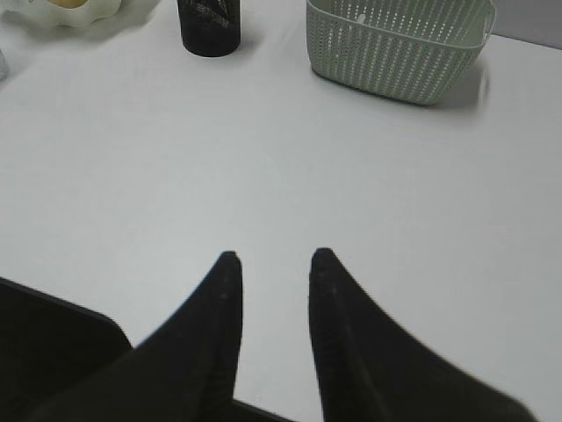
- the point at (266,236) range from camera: 39.1 centimeters
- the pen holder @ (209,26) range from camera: 52.1 centimeters
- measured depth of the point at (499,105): 53.4 centimeters
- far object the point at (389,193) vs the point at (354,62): the point at (354,62)
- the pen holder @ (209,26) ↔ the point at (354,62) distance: 17.9 centimeters
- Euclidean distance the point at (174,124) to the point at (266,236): 17.2 centimeters
